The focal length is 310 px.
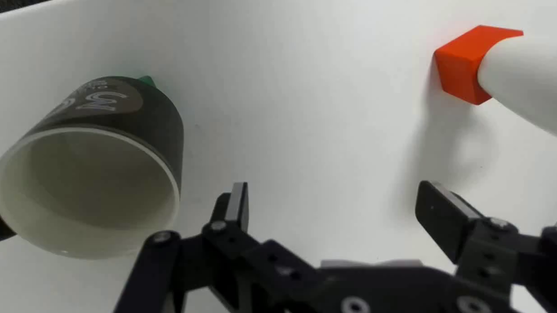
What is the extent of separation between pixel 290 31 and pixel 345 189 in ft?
0.643

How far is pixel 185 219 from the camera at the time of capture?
1.141 feet

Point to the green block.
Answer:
(147,80)

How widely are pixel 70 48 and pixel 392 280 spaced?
0.925 feet

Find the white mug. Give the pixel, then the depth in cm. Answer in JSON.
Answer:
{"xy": [528, 78], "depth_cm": 22.7}

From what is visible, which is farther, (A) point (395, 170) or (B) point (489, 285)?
(A) point (395, 170)

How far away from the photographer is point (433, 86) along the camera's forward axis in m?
0.332

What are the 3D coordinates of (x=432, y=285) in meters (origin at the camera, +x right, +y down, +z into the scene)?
(0.039, 0.033, 0.080)

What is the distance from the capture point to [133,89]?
206mm

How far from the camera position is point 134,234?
203 mm

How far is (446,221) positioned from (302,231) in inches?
10.54

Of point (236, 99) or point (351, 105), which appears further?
point (351, 105)

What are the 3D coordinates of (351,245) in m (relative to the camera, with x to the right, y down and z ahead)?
(0.100, 0.122, 0.426)

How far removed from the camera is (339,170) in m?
0.360

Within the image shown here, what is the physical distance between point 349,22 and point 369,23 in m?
0.020

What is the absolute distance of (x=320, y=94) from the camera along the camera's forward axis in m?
0.309

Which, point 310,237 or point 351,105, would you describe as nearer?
point 351,105

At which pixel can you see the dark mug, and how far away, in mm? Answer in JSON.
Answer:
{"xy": [162, 119], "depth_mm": 201}

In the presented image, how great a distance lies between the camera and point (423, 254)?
46.9 centimetres

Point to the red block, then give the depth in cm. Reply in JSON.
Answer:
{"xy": [460, 64], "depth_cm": 28.8}

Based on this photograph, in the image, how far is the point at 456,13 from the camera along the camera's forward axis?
298mm
